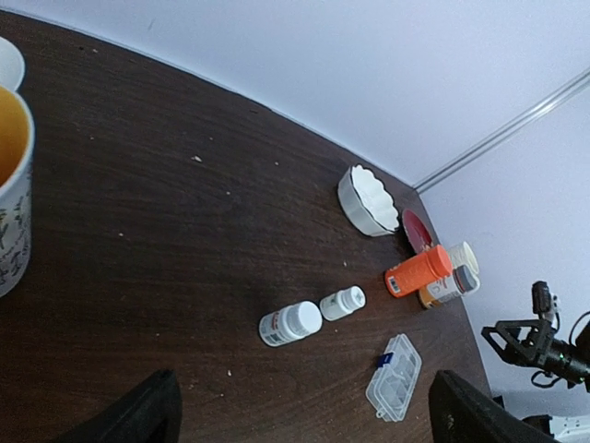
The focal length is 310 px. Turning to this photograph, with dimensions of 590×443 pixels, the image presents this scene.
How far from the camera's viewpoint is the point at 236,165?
38.6 cm

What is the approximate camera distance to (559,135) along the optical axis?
2.183 feet

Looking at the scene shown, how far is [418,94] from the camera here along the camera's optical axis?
1.986ft

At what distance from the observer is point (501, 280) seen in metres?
0.750

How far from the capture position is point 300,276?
37.1 centimetres

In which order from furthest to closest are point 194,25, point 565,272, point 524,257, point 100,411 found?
point 524,257, point 565,272, point 194,25, point 100,411

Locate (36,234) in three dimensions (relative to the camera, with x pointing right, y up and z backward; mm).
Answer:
(-207, -3, -179)

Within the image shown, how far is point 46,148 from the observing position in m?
0.209

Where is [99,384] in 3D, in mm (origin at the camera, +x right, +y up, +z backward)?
(-144, -108, -168)

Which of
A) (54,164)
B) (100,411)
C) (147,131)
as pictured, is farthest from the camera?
(147,131)

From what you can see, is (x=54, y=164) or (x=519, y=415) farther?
(x=519, y=415)

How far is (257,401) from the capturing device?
25.0cm

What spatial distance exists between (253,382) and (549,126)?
0.997m

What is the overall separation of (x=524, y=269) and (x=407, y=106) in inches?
21.43

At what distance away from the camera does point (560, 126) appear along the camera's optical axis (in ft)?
2.171

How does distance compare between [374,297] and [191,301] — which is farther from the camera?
[374,297]

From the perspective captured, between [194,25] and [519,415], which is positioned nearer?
[194,25]

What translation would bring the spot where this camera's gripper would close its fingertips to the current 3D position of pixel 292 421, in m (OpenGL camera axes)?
(-0.011, -0.131, -0.169)

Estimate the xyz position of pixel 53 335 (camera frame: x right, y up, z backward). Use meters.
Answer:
(-0.174, -0.073, -0.160)

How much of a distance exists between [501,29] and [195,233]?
0.696 m

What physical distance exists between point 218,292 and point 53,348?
158 mm

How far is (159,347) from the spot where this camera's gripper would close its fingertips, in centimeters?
17.2

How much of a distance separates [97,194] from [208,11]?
1.020 feet

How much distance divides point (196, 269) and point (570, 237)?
0.890 m

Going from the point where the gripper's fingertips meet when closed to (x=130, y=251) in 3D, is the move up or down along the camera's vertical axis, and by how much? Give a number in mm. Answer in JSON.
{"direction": "up", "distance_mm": 36}

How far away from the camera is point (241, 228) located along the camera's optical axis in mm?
342

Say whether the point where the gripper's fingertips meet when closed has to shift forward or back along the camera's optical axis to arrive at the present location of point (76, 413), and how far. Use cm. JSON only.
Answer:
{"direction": "forward", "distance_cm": 5.3}
